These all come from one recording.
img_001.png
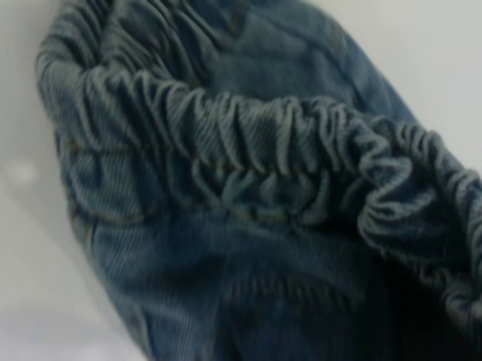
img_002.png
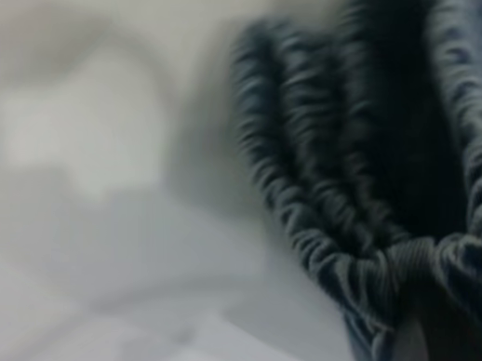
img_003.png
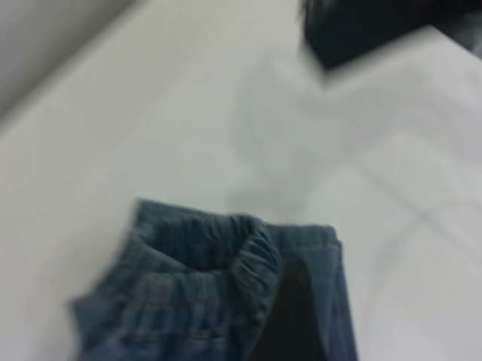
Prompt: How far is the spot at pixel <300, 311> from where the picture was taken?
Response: 98 mm from the camera.

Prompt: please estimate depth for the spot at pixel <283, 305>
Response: The spot at pixel <283, 305> sits about 100 mm away.

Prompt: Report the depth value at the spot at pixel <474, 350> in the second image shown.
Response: About 98 mm from the camera.

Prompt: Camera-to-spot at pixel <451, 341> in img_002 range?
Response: 100 mm from the camera.

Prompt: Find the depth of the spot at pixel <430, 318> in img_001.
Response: The depth is 102 mm.

